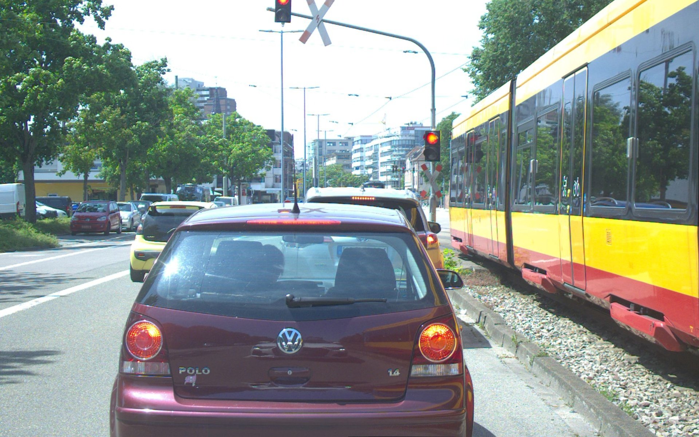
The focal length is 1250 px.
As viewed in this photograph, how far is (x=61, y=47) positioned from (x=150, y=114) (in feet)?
69.1

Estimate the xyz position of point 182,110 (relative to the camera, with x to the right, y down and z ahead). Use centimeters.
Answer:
(-989, -618, 7493)

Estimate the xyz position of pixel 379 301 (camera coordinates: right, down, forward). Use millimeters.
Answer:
(144, 385, 5517)

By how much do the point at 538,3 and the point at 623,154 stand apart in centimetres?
6133

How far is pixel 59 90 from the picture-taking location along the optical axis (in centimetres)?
4730

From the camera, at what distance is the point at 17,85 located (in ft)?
156

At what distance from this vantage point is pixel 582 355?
12.1m

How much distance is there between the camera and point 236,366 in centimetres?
520

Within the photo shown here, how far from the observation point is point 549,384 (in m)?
10.5

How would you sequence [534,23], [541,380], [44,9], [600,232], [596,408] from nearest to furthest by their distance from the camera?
[596,408] < [541,380] < [600,232] < [44,9] < [534,23]

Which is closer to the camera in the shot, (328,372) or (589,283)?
(328,372)

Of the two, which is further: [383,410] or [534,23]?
[534,23]

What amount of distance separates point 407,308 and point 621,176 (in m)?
5.93

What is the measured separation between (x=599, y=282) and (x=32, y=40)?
3227 centimetres

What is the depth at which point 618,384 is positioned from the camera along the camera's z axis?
1028 cm

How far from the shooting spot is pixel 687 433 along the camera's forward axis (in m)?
8.13

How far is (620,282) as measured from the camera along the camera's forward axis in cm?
1185

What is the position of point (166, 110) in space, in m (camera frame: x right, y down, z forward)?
(-10.54, -6.03, 72.86)

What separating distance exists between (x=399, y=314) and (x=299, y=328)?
0.43 m

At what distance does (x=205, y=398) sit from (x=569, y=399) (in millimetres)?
5125

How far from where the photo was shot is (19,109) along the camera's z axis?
162ft

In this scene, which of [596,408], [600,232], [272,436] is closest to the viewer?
[272,436]

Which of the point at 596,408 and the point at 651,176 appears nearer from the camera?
the point at 596,408
